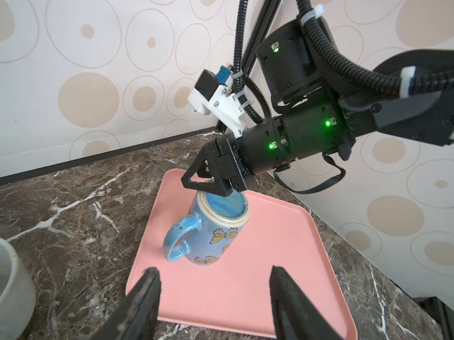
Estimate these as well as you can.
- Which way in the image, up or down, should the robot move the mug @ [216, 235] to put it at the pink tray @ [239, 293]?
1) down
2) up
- 1
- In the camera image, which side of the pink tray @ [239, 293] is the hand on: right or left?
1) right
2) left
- 2
